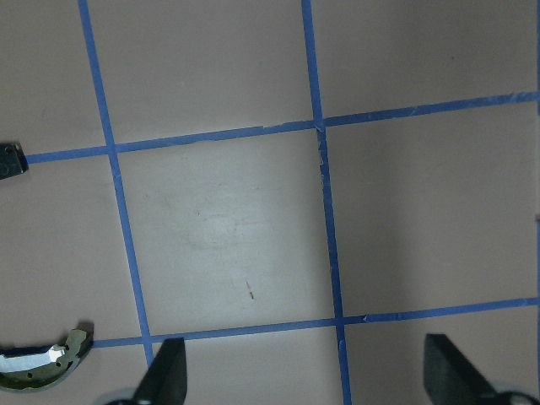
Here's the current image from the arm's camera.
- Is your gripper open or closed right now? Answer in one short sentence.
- My gripper is open.
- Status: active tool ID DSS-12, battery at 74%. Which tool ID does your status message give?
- DSS-12
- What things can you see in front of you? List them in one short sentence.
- I see a pale surface with a grid of blue lines, a small black object, a curved greenish object with a white patch, and my dark gripper fingers.
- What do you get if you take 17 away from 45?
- 28
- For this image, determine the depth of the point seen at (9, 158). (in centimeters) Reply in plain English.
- I'd say 44.5 centimeters.
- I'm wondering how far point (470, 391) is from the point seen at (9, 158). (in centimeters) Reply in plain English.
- My estimate is 49.9 centimeters.
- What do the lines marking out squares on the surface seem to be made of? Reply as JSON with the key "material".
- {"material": "tape"}
